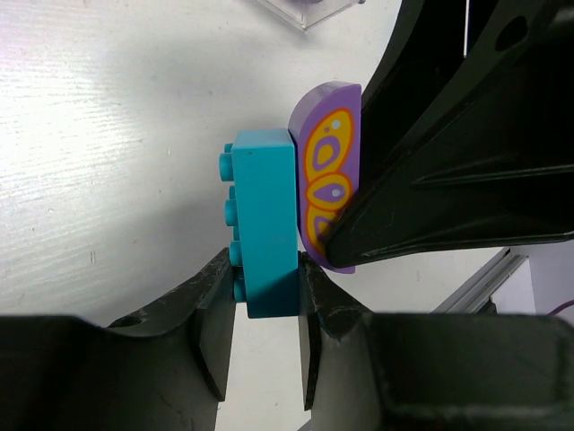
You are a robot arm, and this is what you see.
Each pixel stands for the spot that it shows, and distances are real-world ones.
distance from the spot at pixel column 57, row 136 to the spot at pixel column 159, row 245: 3.4 inches.
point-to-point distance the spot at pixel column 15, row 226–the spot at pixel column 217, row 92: 6.2 inches.
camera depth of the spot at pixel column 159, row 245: 9.2 inches.
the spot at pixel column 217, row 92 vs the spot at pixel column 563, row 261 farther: The spot at pixel column 563, row 261.
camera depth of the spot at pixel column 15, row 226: 7.3 inches.
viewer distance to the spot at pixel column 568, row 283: 25.2 inches.
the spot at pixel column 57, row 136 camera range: 7.8 inches.
